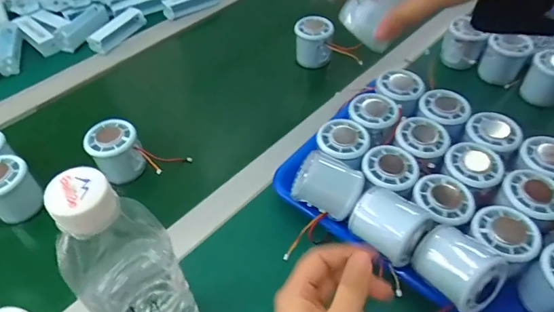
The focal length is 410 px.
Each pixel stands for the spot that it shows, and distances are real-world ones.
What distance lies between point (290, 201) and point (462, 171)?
17.7 cm

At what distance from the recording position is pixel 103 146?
465 mm

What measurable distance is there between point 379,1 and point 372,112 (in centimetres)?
14.7

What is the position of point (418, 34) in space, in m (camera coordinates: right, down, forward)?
(0.203, -0.175, 0.588)

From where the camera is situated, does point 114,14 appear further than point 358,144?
Yes

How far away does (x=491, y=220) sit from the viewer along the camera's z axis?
0.380 m

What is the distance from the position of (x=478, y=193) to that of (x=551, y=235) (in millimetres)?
74

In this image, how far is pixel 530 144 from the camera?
43.7 cm

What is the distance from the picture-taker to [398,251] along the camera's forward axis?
370 mm

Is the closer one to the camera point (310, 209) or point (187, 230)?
point (310, 209)

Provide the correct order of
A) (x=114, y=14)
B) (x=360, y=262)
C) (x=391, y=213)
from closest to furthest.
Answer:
(x=360, y=262)
(x=391, y=213)
(x=114, y=14)

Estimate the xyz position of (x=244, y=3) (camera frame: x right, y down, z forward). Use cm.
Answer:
(-7.4, -34.2, 91.7)

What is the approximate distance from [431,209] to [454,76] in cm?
31.8

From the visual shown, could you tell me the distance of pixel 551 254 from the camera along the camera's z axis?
1.173 ft

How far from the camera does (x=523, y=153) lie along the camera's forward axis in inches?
16.75

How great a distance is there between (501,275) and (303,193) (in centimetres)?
18.6

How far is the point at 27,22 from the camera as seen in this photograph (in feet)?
2.242

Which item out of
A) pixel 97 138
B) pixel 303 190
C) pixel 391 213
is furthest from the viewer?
pixel 97 138

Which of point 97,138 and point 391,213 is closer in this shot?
point 391,213

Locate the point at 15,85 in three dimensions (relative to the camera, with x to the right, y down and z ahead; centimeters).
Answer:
(-44.2, -11.9, 69.2)

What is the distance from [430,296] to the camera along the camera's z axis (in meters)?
0.365

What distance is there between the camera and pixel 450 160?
0.429 m

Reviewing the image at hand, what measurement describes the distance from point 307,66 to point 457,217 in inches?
13.69
